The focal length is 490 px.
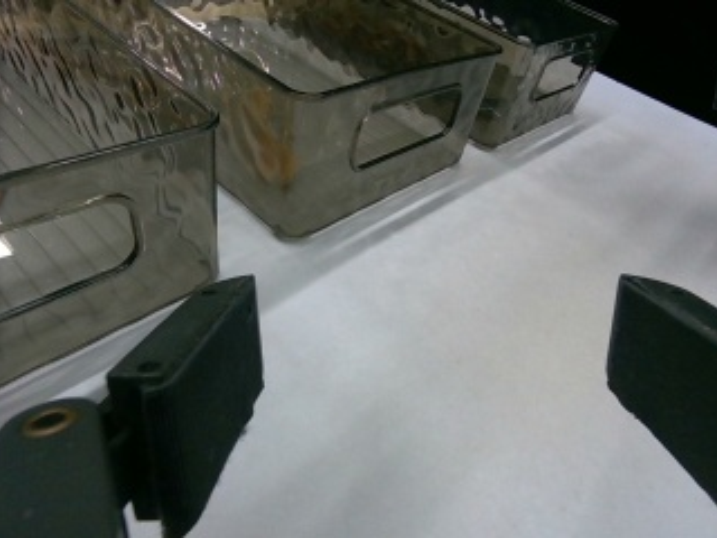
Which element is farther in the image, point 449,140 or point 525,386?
point 449,140

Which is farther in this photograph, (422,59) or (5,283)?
(422,59)

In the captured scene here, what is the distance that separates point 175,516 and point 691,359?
3.23 inches

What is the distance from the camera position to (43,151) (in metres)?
0.26

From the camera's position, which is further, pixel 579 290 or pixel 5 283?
pixel 579 290

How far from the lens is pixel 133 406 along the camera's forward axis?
0.215 feet

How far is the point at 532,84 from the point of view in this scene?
324 mm

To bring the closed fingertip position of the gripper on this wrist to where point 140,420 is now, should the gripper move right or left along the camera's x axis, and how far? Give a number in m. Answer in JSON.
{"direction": "left", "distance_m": 0.047}

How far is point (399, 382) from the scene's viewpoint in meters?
0.19

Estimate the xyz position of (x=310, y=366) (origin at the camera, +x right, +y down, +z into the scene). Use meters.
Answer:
(-0.018, 0.038, 0.193)

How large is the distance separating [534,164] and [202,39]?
0.23m

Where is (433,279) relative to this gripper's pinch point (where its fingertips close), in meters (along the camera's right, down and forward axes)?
(0.019, -0.003, 0.127)

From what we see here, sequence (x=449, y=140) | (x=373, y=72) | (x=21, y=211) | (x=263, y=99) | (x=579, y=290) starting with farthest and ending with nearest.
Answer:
(x=373, y=72)
(x=449, y=140)
(x=579, y=290)
(x=263, y=99)
(x=21, y=211)

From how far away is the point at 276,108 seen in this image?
197 mm

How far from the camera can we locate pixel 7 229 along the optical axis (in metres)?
0.14

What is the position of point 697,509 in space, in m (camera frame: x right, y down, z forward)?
(0.127, 0.090, 0.171)

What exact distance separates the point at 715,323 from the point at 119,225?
22.5 cm

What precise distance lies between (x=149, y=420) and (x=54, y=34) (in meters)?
0.24

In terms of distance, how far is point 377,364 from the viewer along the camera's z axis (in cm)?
19.8

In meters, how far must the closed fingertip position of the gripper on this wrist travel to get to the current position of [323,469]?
0.08

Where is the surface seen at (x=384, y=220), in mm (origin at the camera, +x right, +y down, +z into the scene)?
(15, -26, 266)

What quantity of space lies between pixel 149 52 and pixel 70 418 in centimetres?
24.0

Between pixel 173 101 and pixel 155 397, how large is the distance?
0.15m

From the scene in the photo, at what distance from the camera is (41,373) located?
0.17 meters

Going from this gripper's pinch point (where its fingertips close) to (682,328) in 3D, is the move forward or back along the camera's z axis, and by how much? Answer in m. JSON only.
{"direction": "back", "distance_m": 0.037}

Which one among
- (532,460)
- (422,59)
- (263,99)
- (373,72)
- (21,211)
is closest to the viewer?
(21,211)

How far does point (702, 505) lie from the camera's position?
0.567ft
